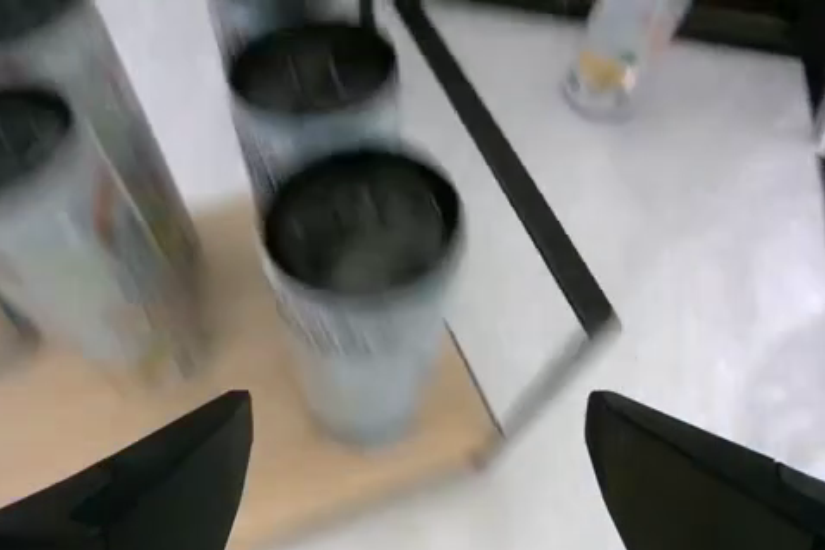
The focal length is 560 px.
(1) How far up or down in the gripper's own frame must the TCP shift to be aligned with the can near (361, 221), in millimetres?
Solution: Up: 27 millimetres
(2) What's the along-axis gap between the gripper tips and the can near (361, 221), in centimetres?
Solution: 5.7 centimetres
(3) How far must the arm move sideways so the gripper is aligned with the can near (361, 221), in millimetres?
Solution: Left: 11 millimetres
